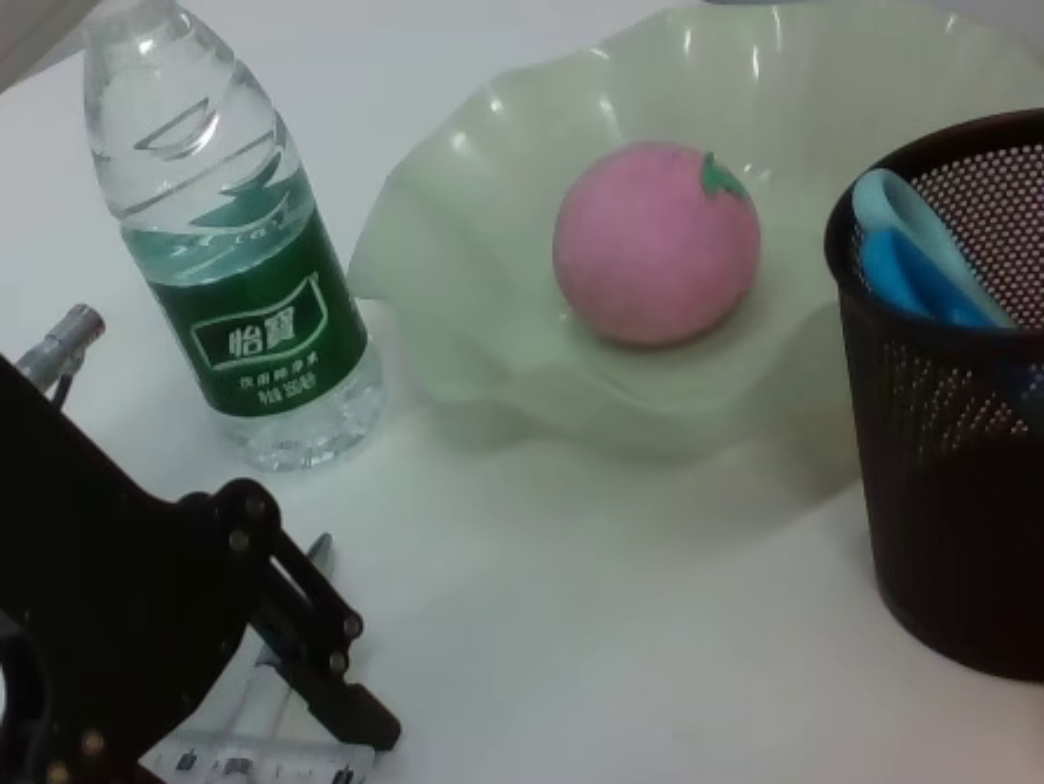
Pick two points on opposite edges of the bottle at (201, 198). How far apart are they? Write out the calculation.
Actual span: about 5.7 cm
Edge pixels: (123, 235), (297, 153)
Span in the image = sqrt((297 - 123)^2 + (235 - 153)^2) = 192 px
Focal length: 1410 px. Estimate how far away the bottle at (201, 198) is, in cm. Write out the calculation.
Distance = focal length * actual span / span in the image = 1410 * 5.7 / 192 = 41.9 cm
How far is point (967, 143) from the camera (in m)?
0.32
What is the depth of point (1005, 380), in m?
0.28
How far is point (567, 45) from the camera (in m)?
0.65
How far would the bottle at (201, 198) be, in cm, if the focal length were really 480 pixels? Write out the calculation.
Distance = focal length * actual span / span in the image = 480 * 5.7 / 192 = 14.2 cm
